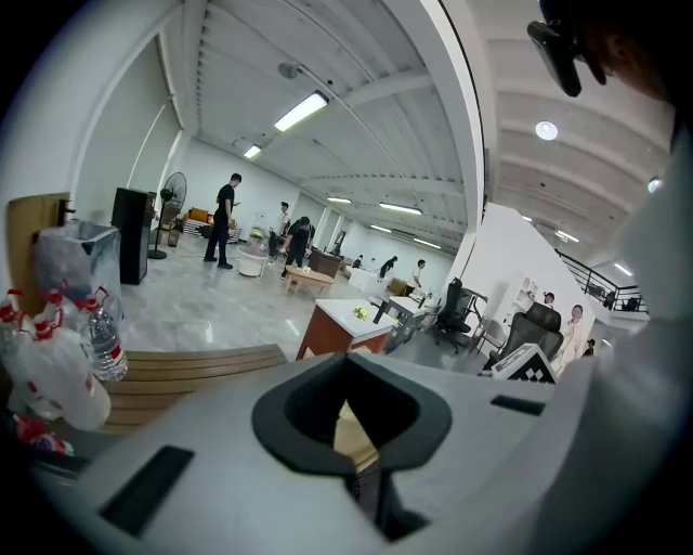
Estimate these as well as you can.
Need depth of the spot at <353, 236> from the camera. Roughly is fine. Maybe 548cm.
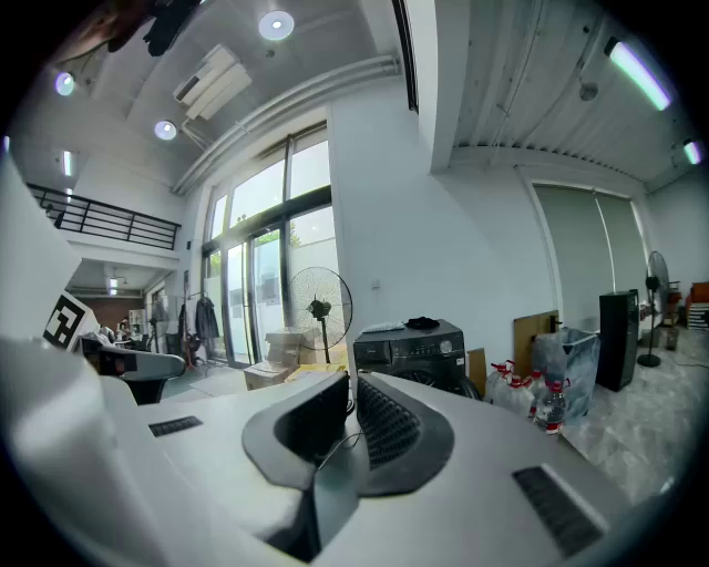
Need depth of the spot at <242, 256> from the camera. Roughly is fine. Maybe 256cm.
